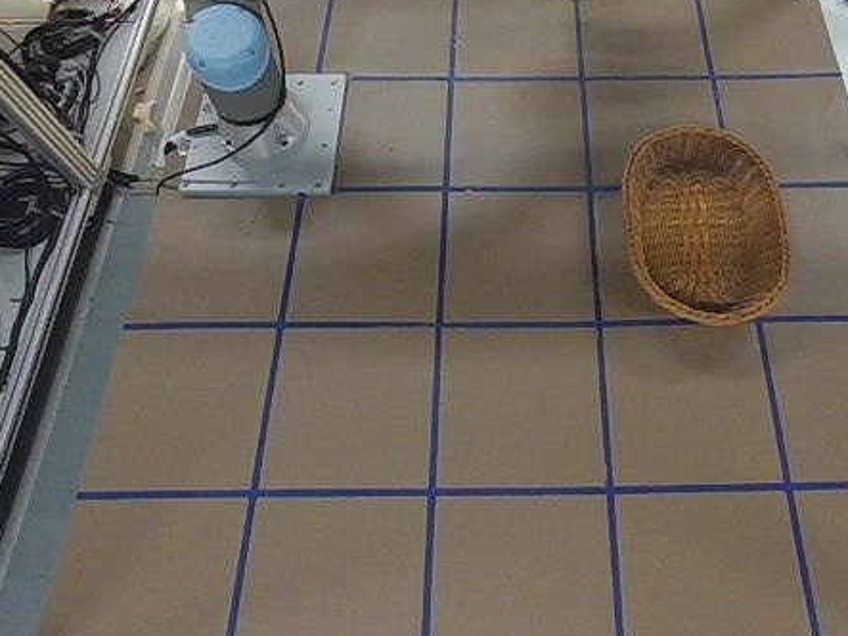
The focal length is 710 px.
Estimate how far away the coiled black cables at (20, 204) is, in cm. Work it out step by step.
Real span ≈ 22.4 cm
Endpoints: (0, 243), (39, 166)
Span in pixels = √((39 - 0)² + (243 - 166)²) = 86 px
Distance from the camera = focal length × real span / span in pixels = 710 × 22.4 / 86 = 184.9 cm
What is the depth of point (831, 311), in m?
1.064
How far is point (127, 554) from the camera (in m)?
0.909
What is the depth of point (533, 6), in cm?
139.2
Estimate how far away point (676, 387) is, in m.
1.010
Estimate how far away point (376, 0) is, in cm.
139.5
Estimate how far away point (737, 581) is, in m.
0.890
